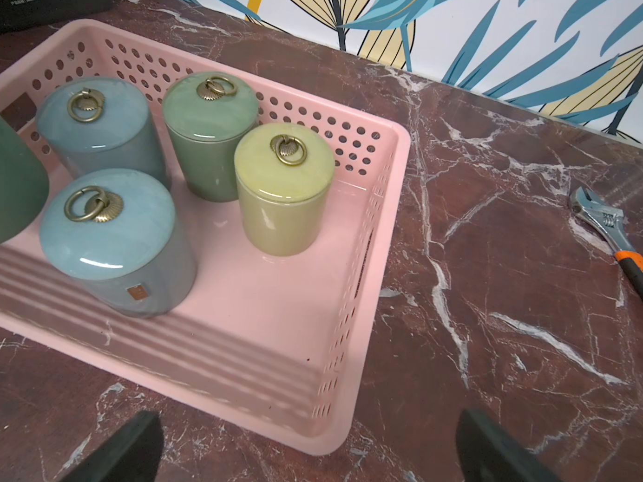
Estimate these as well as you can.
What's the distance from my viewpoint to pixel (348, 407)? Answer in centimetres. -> Pixel (348, 407) sits about 17.5 cm away.
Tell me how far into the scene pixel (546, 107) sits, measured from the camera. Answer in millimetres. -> 509 mm from the camera.
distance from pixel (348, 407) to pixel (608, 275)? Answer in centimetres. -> Estimated: 35.5 cm.
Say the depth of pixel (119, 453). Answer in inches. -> It's roughly 2.8 in from the lens.
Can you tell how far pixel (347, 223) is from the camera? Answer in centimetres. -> Close to 33.0 cm.
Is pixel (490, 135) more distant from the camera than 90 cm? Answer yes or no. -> no
